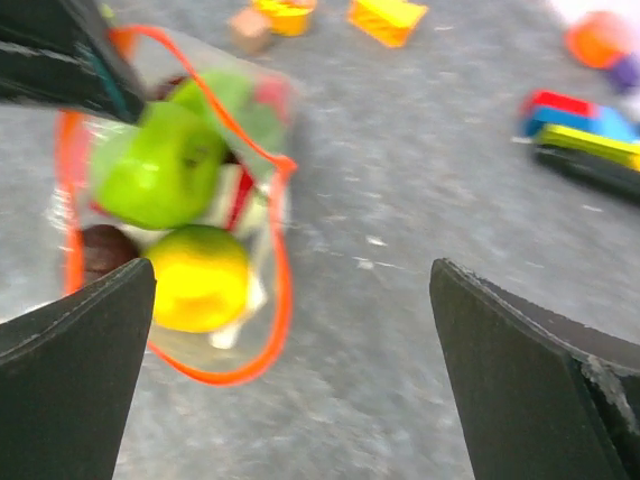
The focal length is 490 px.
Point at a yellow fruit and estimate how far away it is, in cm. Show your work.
Pixel: (198, 256)
Endpoints: (193, 224), (206, 331)
Size in the image = √((206 − 193)² + (331 − 224)²) = 108 px
Real size ≈ 6.9 cm
Distance = focal length × real size ÷ size in the image = 490 × 6.9 ÷ 108 = 31.3 cm
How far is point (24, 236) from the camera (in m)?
0.409
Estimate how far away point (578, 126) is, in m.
0.487
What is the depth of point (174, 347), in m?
0.390
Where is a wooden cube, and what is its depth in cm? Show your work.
Pixel: (251, 28)
Endpoints: (235, 15), (266, 46)
Size in the image = √((266 − 235)² + (46 − 15)²) = 44 px
Real size ≈ 4.3 cm
Distance = focal length × real size ÷ size in the image = 490 × 4.3 ÷ 44 = 47.9 cm
